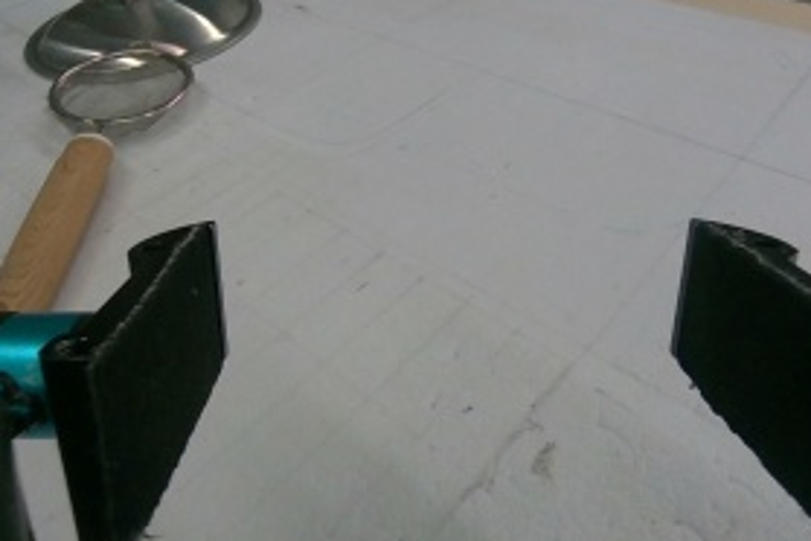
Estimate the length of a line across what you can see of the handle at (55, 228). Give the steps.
True size: about 2.3 cm
Edge pixels: (27, 216), (80, 240)
Size in pixels = sqrt((80 - 27)^2 + (240 - 216)^2) = 58 px
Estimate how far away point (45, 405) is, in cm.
6.8
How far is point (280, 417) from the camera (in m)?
0.185
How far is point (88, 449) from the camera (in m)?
0.065
